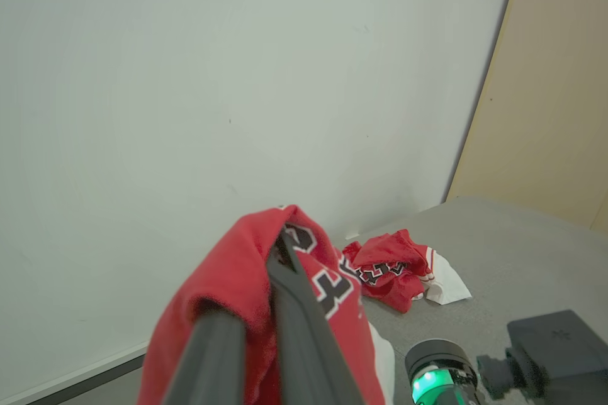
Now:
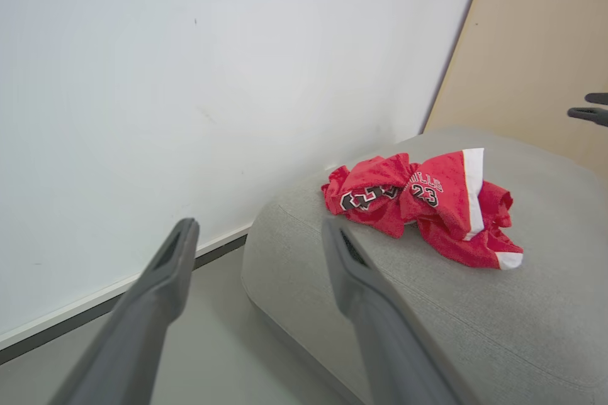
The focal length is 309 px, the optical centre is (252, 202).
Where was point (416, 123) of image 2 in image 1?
[439, 191]
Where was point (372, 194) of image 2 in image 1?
[379, 271]
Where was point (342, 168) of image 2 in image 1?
[355, 243]
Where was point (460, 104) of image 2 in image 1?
[481, 173]
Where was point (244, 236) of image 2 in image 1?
hidden
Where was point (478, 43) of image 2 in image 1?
[493, 117]
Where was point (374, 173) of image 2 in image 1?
[380, 250]
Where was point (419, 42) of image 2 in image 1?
[433, 119]
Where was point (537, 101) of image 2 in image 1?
[558, 171]
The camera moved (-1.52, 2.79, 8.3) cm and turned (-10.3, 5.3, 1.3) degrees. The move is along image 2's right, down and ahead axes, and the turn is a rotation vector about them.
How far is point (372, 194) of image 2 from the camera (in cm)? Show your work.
Same point in image 1: (379, 271)
Lens distortion: small
Without the rotation = (379, 271) rotated by (10.3, -5.3, -1.3) degrees = (345, 211)
Shift in x = 345 - 372 = -27 px
Pixels from centre = 345 - 252 = 93 px
Depth = (focal length * move right - pixels from centre * move ahead) / shift = (309 * (-1.52) - 93 * 8.3) / (-27) = (-469.68 - 771.9) / (-27) = -1241.58 / (-27) = 46.0 cm
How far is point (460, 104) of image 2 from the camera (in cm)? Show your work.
Same point in image 1: (481, 173)
Lens distortion: small
Without the rotation = (481, 173) rotated by (10.3, -5.3, -1.3) degrees = (445, 114)
Shift in x = 445 - 460 = -15 px
Pixels from centre = 445 - 252 = 193 px
Depth = (focal length * move right - pixels from centre * move ahead) / shift = (309 * (-1.52) - 193 * 8.3) / (-15) = (-469.68 - 1601.9) / (-15) = -2071.58 / (-15) = 138.1 cm
